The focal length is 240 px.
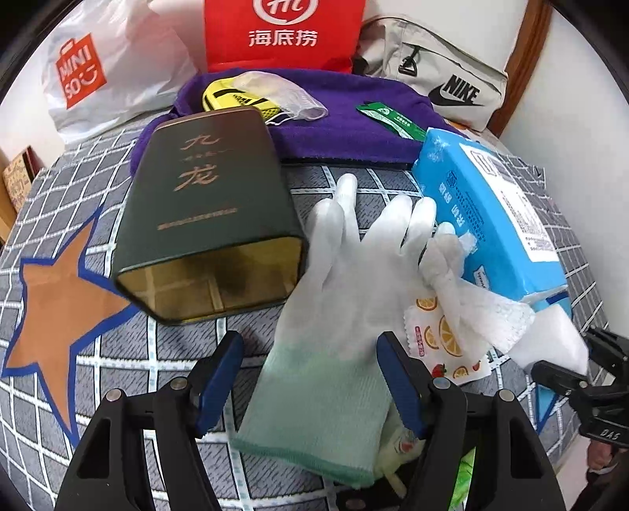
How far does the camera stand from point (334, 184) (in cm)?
18.3

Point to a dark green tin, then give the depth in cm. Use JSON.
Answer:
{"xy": [208, 220], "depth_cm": 7.8}

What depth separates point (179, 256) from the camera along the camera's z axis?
0.071 meters

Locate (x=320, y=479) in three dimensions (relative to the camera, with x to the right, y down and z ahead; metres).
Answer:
(0.005, 0.102, 0.088)

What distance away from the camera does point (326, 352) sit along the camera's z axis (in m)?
0.118

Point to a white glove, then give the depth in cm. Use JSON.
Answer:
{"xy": [338, 295], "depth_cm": 13.1}

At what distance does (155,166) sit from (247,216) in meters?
0.063

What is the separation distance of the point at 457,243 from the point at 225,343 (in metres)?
0.141

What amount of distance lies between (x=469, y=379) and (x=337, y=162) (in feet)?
0.648

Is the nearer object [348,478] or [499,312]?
[348,478]

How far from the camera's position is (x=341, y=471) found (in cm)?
7.7

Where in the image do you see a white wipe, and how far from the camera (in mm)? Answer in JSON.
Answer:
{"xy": [479, 310], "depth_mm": 114}

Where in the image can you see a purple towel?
(354,125)

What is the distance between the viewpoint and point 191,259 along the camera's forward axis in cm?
7.4

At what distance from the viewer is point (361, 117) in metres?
0.254

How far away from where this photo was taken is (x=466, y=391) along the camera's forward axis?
0.376ft

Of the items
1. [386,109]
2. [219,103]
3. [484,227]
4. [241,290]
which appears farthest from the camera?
[386,109]

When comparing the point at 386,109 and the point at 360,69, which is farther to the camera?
the point at 360,69

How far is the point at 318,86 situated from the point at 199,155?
0.291 m

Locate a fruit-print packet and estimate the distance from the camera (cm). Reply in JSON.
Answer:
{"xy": [440, 334], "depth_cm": 12.8}

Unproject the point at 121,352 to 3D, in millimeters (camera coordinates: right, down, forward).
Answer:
(-108, 45, 101)

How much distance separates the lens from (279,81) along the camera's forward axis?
21.2cm
